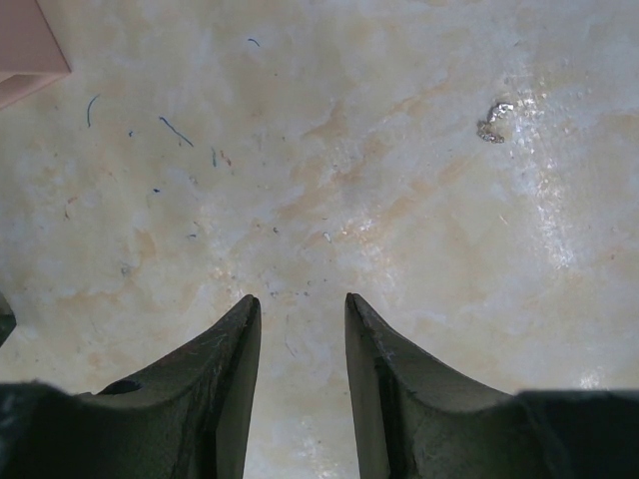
Operator: Compare the depth of the spot at x=356, y=56 and the spot at x=118, y=280. Which is farther? Reply in plain English.
Robot: The spot at x=118, y=280 is the more distant one.
Operator: Need the farther of the spot at x=422, y=292 and the spot at x=261, y=454 from the camera. Reply in plain English.
Robot: The spot at x=261, y=454 is further away.
Operator: Depth estimate for the spot at x=47, y=133, please. Reply in plain English.
Robot: It's about 25.8 cm away.
